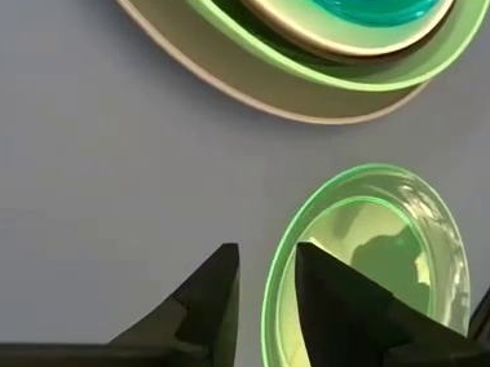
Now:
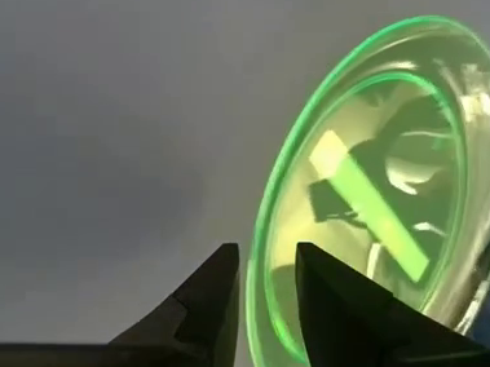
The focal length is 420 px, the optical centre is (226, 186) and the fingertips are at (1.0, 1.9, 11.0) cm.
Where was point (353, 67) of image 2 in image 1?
[323, 196]
